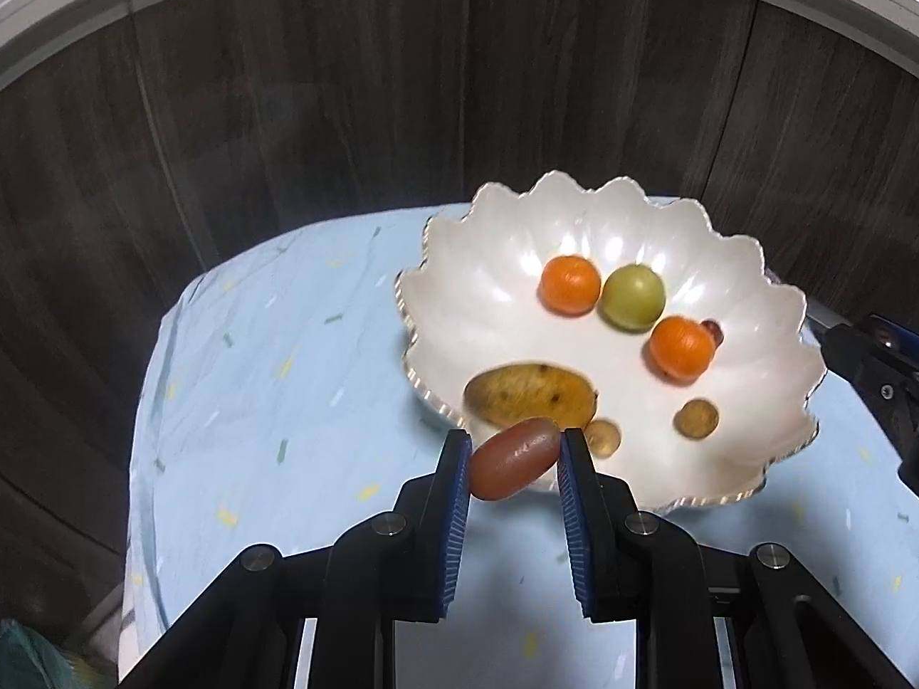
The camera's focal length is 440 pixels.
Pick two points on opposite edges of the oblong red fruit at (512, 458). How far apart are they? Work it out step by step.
Physical size ≈ 1.7 cm
Edge pixels: (500, 433), (527, 486)
Size in the image = √((527 − 500)² + (486 − 433)²) = 59 px
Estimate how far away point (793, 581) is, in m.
0.054
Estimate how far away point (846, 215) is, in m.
0.367
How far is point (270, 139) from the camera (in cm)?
39.4
